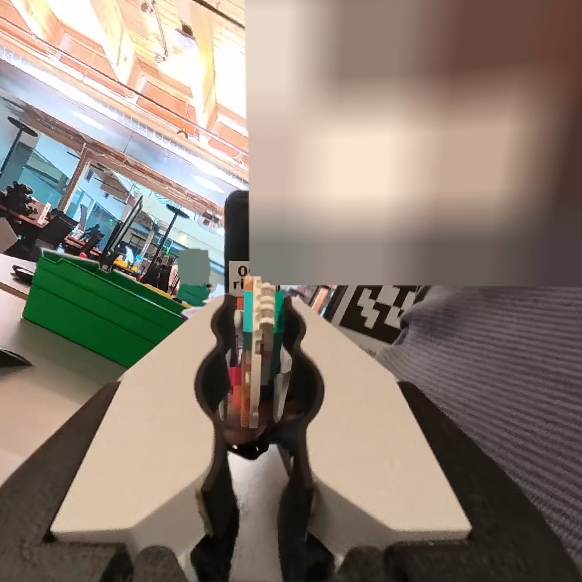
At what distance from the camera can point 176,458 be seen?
0.070 meters

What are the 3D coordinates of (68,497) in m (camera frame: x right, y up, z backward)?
(-0.038, -0.035, -0.061)

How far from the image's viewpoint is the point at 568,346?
167 millimetres

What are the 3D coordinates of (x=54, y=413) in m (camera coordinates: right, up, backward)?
(-0.195, -0.102, -0.306)

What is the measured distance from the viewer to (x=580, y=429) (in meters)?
0.138

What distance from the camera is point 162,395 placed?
8.6cm

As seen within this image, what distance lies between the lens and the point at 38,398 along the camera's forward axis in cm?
31.7

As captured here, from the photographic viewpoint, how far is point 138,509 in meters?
0.060

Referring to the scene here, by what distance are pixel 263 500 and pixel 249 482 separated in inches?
1.09

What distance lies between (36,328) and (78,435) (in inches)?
21.32

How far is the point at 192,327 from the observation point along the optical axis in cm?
11.2

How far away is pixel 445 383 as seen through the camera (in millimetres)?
204

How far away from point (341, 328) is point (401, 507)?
0.813m

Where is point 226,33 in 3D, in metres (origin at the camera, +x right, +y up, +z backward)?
(-0.716, 2.653, -4.609)

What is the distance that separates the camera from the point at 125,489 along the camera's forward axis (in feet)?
0.209
